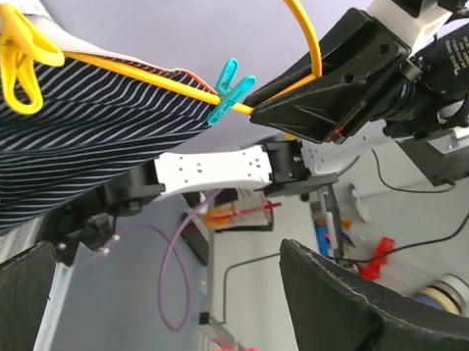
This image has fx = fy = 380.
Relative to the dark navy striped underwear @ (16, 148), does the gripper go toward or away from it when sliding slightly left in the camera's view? toward
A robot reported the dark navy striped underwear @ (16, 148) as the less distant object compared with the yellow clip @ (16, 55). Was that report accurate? no
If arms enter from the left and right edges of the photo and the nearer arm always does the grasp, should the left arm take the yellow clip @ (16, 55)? yes
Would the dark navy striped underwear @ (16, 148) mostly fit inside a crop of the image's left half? yes
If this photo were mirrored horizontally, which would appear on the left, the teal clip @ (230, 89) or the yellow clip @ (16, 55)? the teal clip
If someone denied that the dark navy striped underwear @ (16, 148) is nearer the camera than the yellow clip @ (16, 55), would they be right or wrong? right
